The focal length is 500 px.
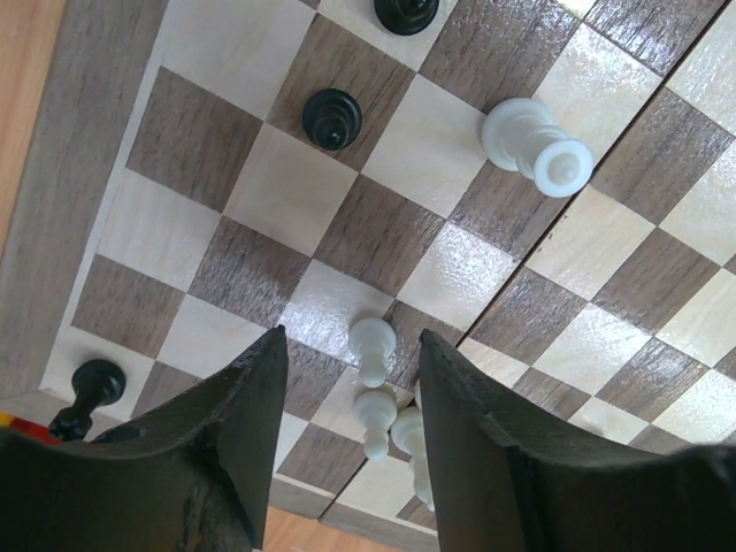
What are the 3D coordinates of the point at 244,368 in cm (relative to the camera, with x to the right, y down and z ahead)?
(-2.7, 2.0, 10.7)

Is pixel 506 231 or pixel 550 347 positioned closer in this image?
pixel 506 231

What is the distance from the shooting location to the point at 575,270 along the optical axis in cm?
15.9

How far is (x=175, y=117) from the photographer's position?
13.4cm

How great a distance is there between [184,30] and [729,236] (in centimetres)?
16.9

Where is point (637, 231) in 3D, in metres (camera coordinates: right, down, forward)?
(0.083, -0.014, 0.154)

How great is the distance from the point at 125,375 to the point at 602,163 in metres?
0.17

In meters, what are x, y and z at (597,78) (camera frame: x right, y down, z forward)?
(0.061, -0.052, 0.133)

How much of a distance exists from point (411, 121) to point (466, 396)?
0.08m

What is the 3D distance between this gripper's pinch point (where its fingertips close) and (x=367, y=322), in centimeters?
1.7

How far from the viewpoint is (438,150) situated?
140 millimetres

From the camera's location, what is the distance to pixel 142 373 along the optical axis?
0.568 feet

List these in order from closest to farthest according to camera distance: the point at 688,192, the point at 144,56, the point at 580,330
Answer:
the point at 144,56
the point at 688,192
the point at 580,330

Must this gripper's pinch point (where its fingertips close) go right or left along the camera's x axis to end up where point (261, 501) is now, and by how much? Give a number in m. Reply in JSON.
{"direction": "left", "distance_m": 0.018}

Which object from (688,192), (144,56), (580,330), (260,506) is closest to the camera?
(260,506)

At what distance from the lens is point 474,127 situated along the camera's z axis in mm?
138

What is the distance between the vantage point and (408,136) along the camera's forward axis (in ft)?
0.45

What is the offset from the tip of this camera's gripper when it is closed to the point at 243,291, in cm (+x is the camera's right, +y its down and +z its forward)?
(-3.5, -1.4, 1.0)

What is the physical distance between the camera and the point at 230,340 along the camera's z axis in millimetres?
168

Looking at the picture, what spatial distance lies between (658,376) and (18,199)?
22.0cm

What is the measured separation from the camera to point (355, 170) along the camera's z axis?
0.14 metres

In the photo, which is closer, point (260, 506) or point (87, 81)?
point (260, 506)

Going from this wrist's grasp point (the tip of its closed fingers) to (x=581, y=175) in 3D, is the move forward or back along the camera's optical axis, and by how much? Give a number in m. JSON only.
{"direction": "back", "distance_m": 0.044}

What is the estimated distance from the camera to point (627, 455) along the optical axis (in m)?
0.06

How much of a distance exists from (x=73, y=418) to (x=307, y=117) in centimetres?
11.6

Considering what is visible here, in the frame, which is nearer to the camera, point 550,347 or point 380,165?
point 380,165

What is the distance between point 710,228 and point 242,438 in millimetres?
151
